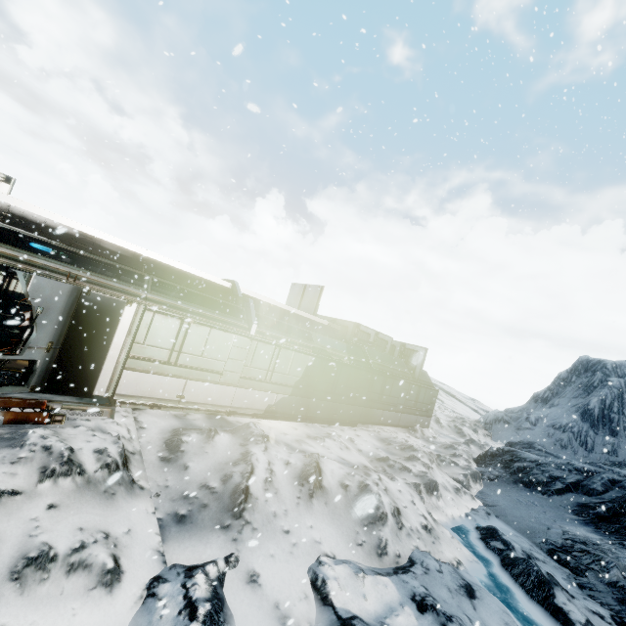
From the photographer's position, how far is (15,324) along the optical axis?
43.9 feet

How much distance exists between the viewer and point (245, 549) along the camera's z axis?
232 inches

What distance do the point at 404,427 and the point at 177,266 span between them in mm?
14902

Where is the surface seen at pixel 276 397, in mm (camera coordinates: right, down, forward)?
(-1425, 3288, 12164)

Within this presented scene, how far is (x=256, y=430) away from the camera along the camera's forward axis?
912 cm

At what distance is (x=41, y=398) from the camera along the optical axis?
729cm

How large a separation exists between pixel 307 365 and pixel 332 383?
181cm

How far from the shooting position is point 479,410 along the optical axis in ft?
150

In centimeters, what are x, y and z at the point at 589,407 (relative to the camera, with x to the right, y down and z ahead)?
(2362, 807, 2675)

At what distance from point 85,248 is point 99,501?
750cm

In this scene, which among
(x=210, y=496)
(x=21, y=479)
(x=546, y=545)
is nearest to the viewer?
(x=21, y=479)

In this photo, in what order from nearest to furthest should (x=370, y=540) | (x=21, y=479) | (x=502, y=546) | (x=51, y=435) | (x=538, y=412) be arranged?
1. (x=21, y=479)
2. (x=51, y=435)
3. (x=370, y=540)
4. (x=502, y=546)
5. (x=538, y=412)

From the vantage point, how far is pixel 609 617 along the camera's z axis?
7484 millimetres

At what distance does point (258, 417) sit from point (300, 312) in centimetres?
619

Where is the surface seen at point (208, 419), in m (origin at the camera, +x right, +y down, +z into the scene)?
(-3.38, 3.44, 10.15)

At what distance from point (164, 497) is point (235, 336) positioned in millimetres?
5248

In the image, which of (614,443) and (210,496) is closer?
(210,496)

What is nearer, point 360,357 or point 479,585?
point 479,585

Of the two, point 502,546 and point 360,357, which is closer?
point 502,546

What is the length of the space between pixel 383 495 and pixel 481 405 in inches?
2066

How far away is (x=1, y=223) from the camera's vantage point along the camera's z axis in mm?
7688

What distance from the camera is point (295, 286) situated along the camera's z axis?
74.7 feet

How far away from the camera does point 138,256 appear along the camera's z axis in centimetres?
1099
